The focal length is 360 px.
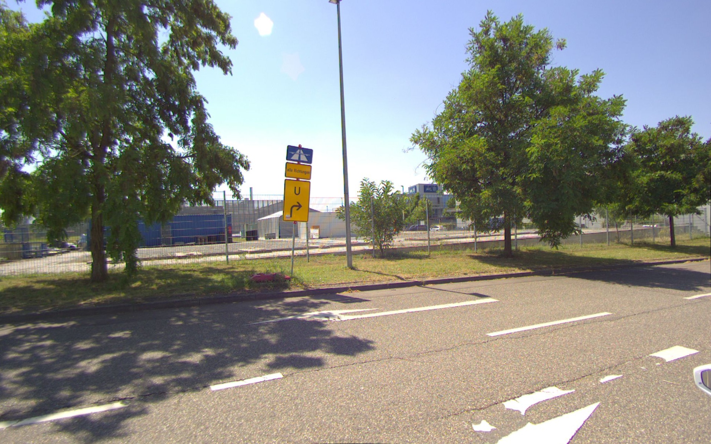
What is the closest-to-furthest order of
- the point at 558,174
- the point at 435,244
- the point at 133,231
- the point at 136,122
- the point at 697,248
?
the point at 133,231, the point at 136,122, the point at 558,174, the point at 435,244, the point at 697,248

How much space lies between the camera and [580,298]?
24.2 ft

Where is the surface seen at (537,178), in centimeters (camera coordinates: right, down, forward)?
(569, -139, 1156)

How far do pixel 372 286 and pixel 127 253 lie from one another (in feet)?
17.2

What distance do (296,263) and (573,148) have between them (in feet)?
29.0

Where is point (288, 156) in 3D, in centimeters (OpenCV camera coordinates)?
(-153, -145, 803)

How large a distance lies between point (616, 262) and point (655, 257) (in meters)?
2.94

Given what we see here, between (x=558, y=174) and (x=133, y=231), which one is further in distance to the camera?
(x=558, y=174)

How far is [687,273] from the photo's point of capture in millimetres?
11096

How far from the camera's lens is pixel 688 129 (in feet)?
67.0

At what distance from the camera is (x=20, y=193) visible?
7.70m

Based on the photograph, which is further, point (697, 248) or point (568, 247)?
point (697, 248)

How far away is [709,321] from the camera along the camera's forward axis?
18.9 ft

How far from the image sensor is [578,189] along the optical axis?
37.8 ft

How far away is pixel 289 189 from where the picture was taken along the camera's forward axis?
807 centimetres

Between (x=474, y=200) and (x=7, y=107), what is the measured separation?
11858 millimetres

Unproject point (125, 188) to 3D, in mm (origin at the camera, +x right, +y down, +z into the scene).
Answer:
(-3999, -599, 6275)

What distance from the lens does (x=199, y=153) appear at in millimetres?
7397

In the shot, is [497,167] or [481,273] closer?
[481,273]

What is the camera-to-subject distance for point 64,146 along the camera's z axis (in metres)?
7.27

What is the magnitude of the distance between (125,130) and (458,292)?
778cm

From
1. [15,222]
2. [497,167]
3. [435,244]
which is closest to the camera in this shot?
[15,222]

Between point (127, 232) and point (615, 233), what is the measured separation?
26453 mm
